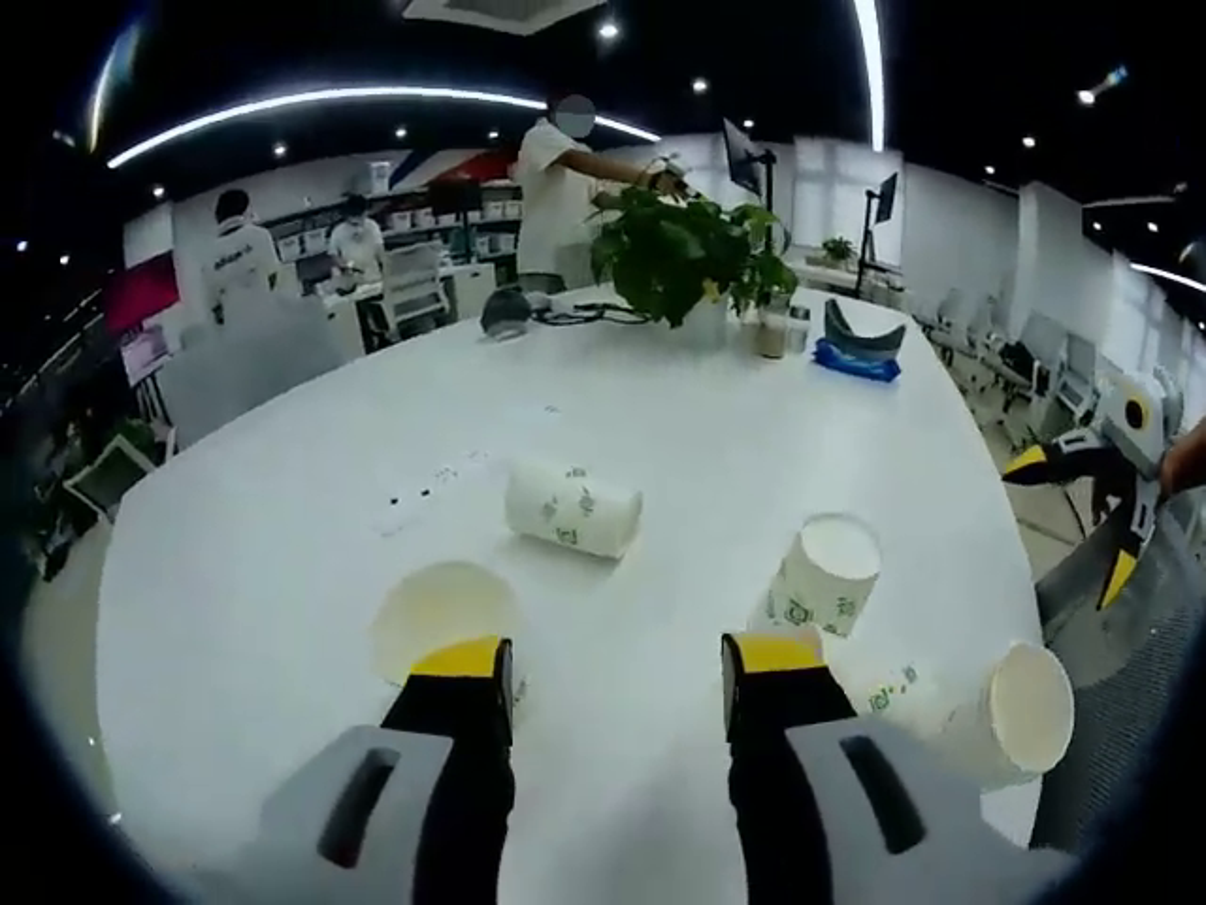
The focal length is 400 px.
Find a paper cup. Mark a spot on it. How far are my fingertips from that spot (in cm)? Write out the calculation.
Where the fingertips would meet: pixel (604, 605), depth ~ 12.4 cm
Paper cup: pixel (558, 504), depth ~ 27.3 cm
Ahead = object depth - fingertip depth = 27.3 - 12.4 = 14.9 cm
Right of the fingertips ~ -3.4 cm
Down from the fingertips ~ -1.4 cm
Straight-line distance = sqrt(ahead**2 + right**2 + down**2) = sqrt(14.9**2 + (-3.4)**2 + (-1.4)**2) = 15.3 cm
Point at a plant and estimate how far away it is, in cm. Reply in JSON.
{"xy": [671, 255], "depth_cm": 58.8}
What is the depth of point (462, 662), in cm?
8.6
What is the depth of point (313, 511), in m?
0.333
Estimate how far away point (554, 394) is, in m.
0.556
